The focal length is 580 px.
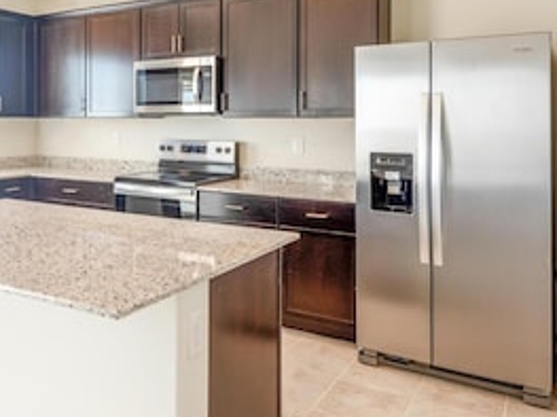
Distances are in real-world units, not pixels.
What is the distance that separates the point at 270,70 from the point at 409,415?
2297mm

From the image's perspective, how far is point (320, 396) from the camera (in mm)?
3130

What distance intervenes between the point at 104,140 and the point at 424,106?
3.17 metres

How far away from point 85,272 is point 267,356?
37.1 inches

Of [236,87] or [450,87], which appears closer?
[450,87]

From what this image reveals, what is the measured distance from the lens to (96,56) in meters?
4.74

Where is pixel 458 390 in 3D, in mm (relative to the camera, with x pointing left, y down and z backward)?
(-888, 915, -3336)

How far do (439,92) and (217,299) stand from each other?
1831mm

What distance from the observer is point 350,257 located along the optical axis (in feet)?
12.1

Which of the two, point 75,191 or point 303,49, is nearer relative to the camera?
point 303,49

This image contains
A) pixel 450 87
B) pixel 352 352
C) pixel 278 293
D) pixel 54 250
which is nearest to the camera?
pixel 54 250

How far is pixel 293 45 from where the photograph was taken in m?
3.94

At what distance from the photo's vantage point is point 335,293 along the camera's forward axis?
3.79 m

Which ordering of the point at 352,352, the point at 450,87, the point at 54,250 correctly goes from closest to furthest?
the point at 54,250
the point at 450,87
the point at 352,352

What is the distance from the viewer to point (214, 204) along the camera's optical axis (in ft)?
13.2

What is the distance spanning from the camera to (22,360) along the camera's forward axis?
1.99 metres

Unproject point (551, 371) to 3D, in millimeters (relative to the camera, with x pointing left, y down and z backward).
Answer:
(-1274, 757, -3174)

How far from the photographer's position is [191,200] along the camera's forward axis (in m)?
4.11

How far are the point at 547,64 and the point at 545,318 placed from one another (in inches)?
48.5

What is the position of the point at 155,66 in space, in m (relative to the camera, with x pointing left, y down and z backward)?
(1.00, -1.14, -4.41)

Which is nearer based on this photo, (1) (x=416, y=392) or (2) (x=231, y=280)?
(2) (x=231, y=280)

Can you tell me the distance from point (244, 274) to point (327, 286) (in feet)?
5.77

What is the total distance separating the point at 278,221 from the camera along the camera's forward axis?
3879 millimetres
